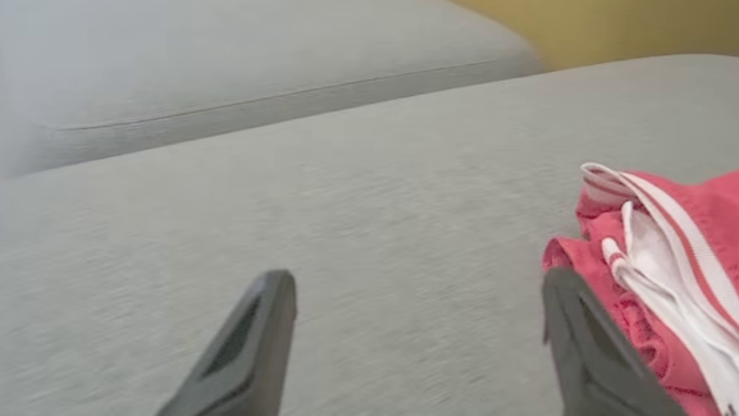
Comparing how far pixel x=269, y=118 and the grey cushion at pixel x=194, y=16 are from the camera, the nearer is pixel x=269, y=118.
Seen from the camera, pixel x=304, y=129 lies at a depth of 36.8 cm.
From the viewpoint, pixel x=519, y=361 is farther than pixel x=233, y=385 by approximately 11.7 cm.
